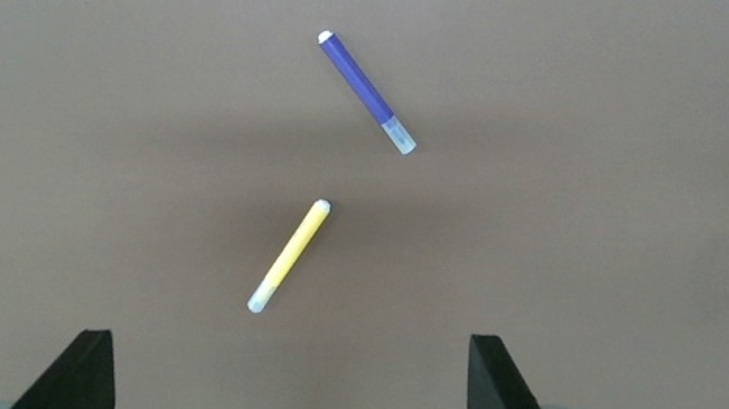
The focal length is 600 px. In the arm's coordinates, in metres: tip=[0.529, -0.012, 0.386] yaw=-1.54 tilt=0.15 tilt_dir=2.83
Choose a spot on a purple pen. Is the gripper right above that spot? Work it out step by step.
Purple pen: at (331, 44)
Going straight down, the gripper lands at: (341, 88)
Error right in the image ≈ -0.007 m
Error up in the image ≈ 0.040 m
Image right, in the arm's axes = (cos(yaw), sin(yaw)) = (cos(-1.54), sin(-1.54)) = (0.031, -1.000)
Image up, in the arm's axes = (-sin(yaw), cos(yaw)) = (1.000, 0.031)
Move = error right * image right + error up * image up = -0.007 * (0.031, -1.000) + 0.040 * (1.000, 0.031) = (0.040, 0.008) m
Goal = tip + move = (0.529, -0.012) + (0.040, 0.008) = (0.569, -0.004) m
Distance to move = sqrt(0.040^2 + 0.008^2) = 0.041 m
Lined up (within 0.02 m)? 0.041 >= 0.02, so no
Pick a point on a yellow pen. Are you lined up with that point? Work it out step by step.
Yellow pen: at (317, 213)
Going straight down, the gripper lands at: (341, 88)
Error right in the image ≈ -0.024 m
Error up in the image ≈ -0.116 m
Image right, in the arm's axes = (cos(yaw), sin(yaw)) = (cos(-1.54), sin(-1.54)) = (0.031, -1.000)
Image up, in the arm's axes = (-sin(yaw), cos(yaw)) = (1.000, 0.031)
Move = error right * image right + error up * image up = -0.024 * (0.031, -1.000) + (-0.116) * (1.000, 0.031) = (-0.117, 0.020) m
Goal = tip + move = (0.529, -0.012) + (-0.117, 0.020) = (0.412, 0.008) m
Distance to move = sqrt((-0.117)^2 + 0.020^2) = 0.119 m
Lined up (within 0.02 m)? 0.119 >= 0.02, so no
